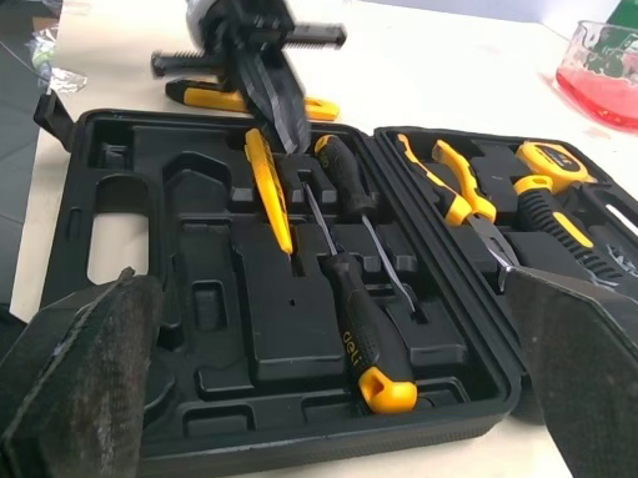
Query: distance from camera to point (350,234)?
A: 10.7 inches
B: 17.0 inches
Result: A
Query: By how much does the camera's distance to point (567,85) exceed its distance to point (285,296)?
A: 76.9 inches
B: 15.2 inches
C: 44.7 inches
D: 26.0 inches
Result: B
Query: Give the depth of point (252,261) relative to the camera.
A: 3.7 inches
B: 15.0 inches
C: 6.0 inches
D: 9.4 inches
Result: D
